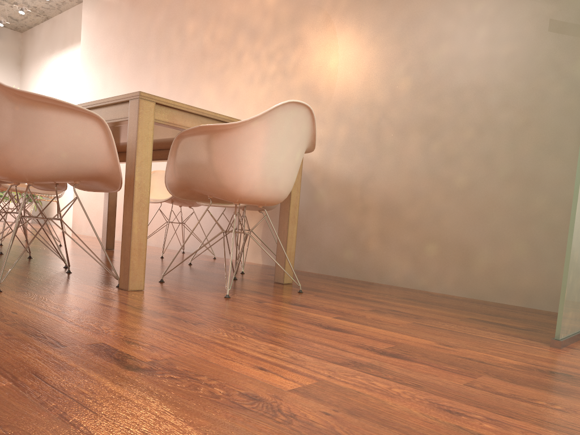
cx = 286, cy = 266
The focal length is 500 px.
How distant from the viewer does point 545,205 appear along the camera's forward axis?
8.48 feet

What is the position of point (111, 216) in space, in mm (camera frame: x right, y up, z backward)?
(-1437, 410, -4103)

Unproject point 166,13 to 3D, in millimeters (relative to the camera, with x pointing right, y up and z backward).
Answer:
(-1155, 2446, -4838)

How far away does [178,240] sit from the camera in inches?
171

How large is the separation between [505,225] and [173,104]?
1833mm

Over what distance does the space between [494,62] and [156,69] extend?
3.40 m

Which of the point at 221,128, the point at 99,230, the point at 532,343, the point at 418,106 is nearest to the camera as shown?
the point at 532,343

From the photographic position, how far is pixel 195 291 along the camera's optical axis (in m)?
2.21

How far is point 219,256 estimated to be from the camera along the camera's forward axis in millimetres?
4328

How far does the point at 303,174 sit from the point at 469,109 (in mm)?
1258

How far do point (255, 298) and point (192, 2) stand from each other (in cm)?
357

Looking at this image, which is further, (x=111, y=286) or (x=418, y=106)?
(x=418, y=106)

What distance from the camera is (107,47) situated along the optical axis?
5.61 metres

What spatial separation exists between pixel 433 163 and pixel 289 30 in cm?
164

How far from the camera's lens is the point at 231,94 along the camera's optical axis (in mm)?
4214

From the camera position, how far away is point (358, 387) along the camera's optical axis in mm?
1055

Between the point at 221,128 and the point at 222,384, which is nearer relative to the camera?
the point at 222,384

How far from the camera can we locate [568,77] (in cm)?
251

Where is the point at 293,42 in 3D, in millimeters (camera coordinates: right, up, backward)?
(52, 1673, -3745)

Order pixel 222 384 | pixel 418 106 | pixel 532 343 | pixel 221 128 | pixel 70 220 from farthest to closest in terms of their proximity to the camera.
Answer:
pixel 70 220, pixel 418 106, pixel 221 128, pixel 532 343, pixel 222 384

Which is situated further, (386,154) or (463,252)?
(386,154)

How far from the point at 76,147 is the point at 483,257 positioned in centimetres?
214

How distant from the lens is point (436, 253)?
9.80 ft
